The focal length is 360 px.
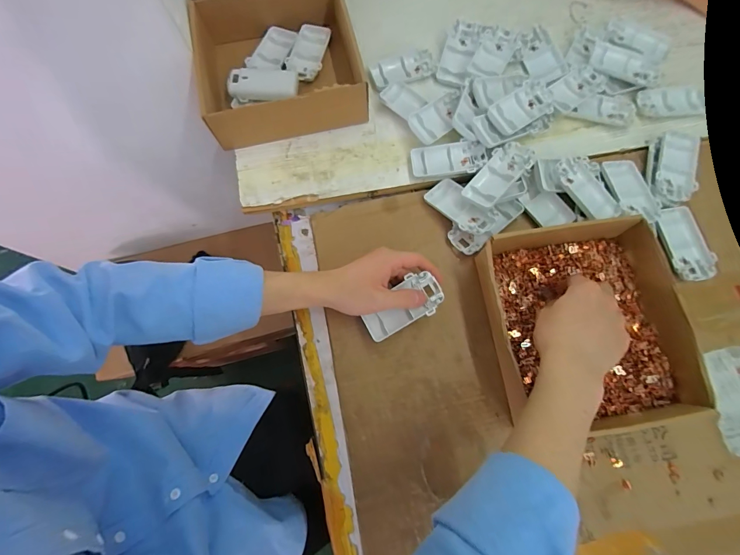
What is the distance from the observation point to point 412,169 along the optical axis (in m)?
0.47

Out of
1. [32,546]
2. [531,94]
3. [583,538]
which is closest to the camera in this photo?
[32,546]

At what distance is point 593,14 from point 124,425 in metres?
0.86

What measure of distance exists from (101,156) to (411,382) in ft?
2.09

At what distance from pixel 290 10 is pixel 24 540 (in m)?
0.62

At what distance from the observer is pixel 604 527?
0.36m

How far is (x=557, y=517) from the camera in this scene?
23.1 centimetres

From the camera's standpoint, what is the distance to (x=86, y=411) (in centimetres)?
42.4

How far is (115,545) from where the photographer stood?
368 mm

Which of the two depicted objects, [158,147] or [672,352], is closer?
[672,352]

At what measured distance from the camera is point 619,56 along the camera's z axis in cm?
49.6

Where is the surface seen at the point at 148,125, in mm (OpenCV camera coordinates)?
(-361, -248, 586)

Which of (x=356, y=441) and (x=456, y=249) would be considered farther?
(x=456, y=249)

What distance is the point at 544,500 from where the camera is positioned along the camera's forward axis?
23.8 centimetres

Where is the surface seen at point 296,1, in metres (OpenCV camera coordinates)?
(-0.103, -0.385, 0.500)

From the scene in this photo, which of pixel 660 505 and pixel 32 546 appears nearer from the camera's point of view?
pixel 32 546

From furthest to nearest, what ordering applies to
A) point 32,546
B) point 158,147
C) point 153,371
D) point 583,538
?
point 153,371
point 158,147
point 583,538
point 32,546

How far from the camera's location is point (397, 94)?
1.639 ft

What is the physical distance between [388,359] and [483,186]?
24.6 cm

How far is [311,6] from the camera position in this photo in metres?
0.51

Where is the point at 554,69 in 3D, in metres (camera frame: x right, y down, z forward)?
(0.260, -0.292, 0.505)

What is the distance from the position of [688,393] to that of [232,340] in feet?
2.55

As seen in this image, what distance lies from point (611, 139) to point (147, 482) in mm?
723
